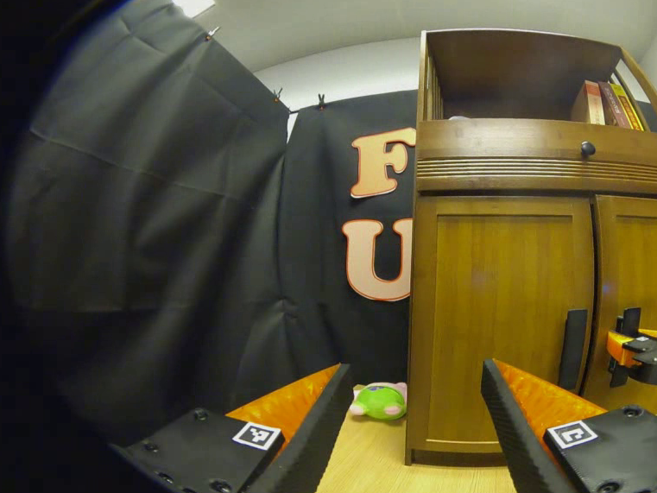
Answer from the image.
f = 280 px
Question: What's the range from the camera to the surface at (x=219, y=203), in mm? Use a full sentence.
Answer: Looking through the camera, the surface at (x=219, y=203) is about 837 mm away.

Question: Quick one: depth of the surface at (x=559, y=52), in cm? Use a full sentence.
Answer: From where the picture was taken, the surface at (x=559, y=52) is about 38.0 cm away.

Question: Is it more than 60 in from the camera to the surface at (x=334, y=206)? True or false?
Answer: false

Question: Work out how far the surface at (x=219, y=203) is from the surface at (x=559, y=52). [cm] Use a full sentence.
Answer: The actual distance between the surface at (x=219, y=203) and the surface at (x=559, y=52) is close to 116.1 cm.

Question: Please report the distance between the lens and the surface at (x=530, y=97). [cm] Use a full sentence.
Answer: The surface at (x=530, y=97) has a depth from the camera of 62.1 cm.

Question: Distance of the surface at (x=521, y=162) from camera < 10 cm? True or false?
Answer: false

